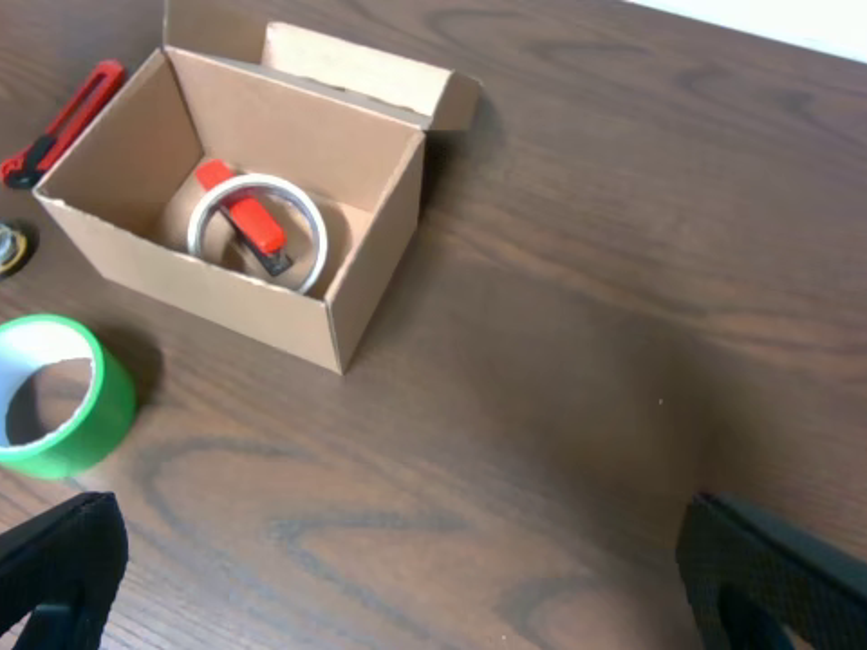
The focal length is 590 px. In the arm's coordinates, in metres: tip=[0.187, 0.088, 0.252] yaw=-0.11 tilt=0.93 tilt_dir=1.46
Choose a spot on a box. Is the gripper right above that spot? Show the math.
Box: pixel (255, 92)
Spot straight below the gripper: (396, 614)
Offset right in the picture ~ -0.098 m
Offset up in the picture ~ 0.309 m
Picture right, in the arm's axes = (cos(yaw), sin(yaw)) = (cos(-0.11), sin(-0.11)) = (0.994, -0.110)
Picture up, in the arm's axes = (-sin(yaw), cos(yaw)) = (0.110, 0.994)
Move = offset right * picture right + offset up * picture up = -0.098 * (0.994, -0.110) + 0.309 * (0.110, 0.994) = (-0.063, 0.318) m
Goal = tip + move = (0.187, 0.088) + (-0.063, 0.318) = (0.124, 0.406) m
Length of the move = sqrt((-0.063)**2 + 0.318**2) = 0.324 m
Lined up (within 0.02 m)? 0.324 >= 0.02, so no
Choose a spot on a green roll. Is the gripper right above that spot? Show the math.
Green roll: pixel (44, 340)
Spot straight below the gripper: (396, 614)
Offset right in the picture ~ -0.224 m
Offset up in the picture ~ 0.151 m
Picture right, in the arm's axes = (cos(yaw), sin(yaw)) = (cos(-0.11), sin(-0.11)) = (0.994, -0.110)
Picture up, in the arm's axes = (-sin(yaw), cos(yaw)) = (0.110, 0.994)
Move = offset right * picture right + offset up * picture up = -0.224 * (0.994, -0.110) + 0.151 * (0.110, 0.994) = (-0.206, 0.175) m
Goal = tip + move = (0.187, 0.088) + (-0.206, 0.175) = (-0.019, 0.263) m
Length of the move = sqrt((-0.206)**2 + 0.175**2) = 0.270 m
Lined up (within 0.02 m)? 0.270 >= 0.02, so no
